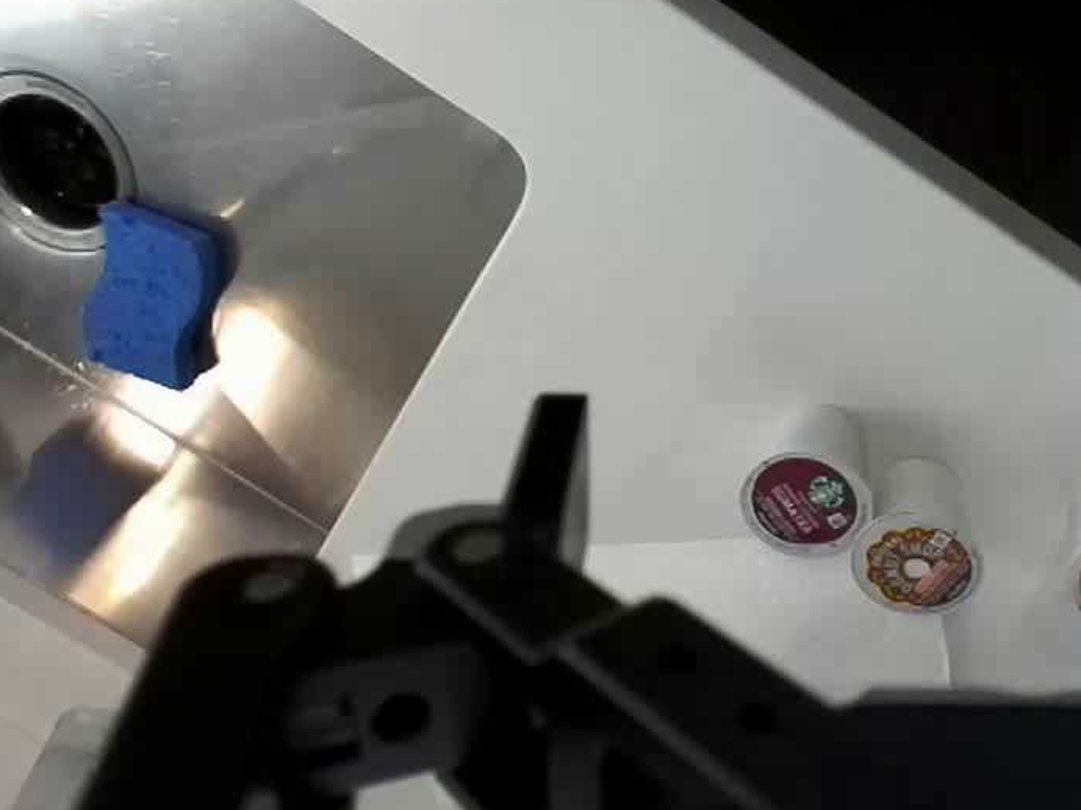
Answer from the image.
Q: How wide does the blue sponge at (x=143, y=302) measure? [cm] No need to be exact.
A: 8 centimetres.
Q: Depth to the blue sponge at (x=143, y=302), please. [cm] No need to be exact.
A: 72 centimetres.
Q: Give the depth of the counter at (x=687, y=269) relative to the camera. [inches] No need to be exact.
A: 18 inches.
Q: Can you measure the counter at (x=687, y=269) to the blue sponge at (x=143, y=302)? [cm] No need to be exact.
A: 43 centimetres.
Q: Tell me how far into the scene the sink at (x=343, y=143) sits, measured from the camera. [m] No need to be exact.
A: 0.66 metres.
